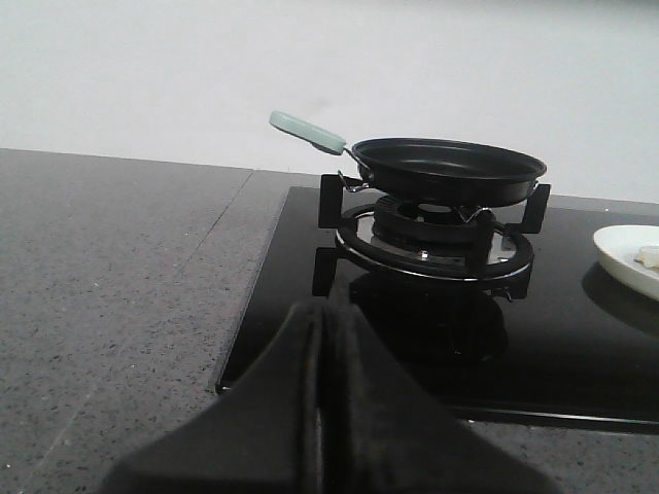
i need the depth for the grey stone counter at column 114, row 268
~38.5 centimetres.
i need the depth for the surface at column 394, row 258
~40.7 centimetres.
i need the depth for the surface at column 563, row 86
~69.7 centimetres.
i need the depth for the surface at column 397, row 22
~67.0 centimetres.
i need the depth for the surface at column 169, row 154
~73.5 centimetres.
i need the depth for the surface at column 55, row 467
~20.4 centimetres.
